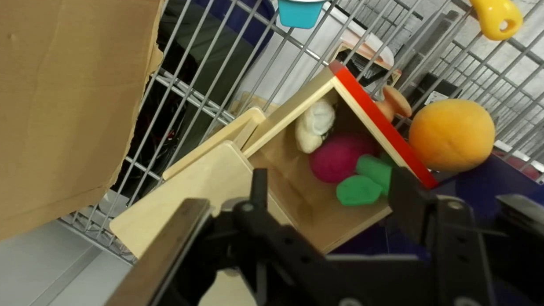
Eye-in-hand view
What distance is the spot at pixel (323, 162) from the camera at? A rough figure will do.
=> 0.28 m
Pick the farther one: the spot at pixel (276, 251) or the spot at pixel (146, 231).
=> the spot at pixel (146, 231)
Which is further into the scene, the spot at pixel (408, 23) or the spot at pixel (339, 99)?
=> the spot at pixel (408, 23)
